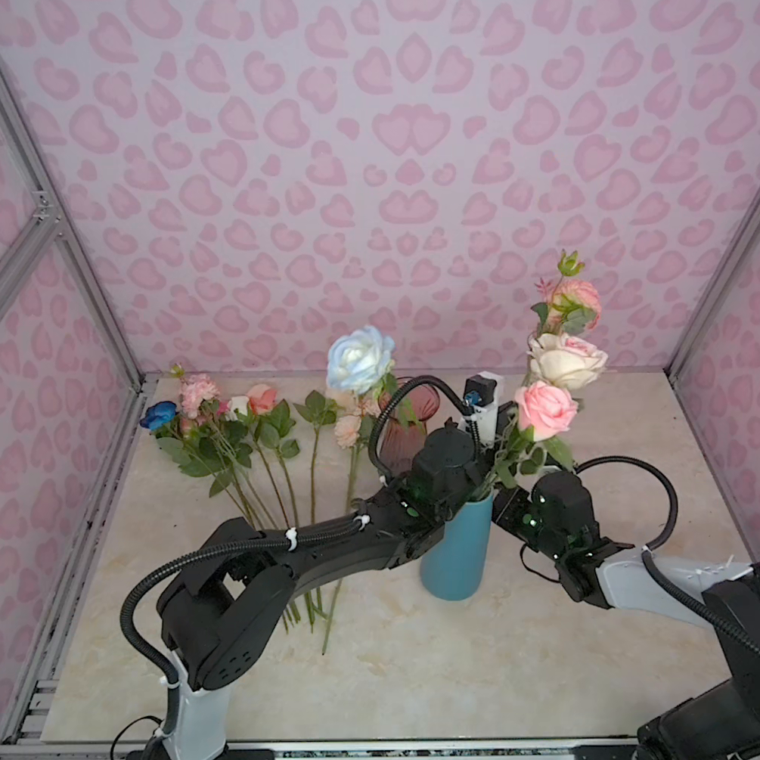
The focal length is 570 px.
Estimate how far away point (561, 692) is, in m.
0.823
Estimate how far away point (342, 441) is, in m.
1.082
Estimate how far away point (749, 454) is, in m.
1.052
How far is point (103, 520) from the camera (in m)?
1.035
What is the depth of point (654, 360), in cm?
125.1
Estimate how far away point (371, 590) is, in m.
0.922
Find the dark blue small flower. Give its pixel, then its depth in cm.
(161, 414), 107.3 cm
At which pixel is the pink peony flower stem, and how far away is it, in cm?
(196, 389), 104.8 cm
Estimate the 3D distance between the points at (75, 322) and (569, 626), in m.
1.015
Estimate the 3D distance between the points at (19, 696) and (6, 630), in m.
0.110
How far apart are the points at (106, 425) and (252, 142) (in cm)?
63.5
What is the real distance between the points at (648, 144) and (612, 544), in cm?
64.4
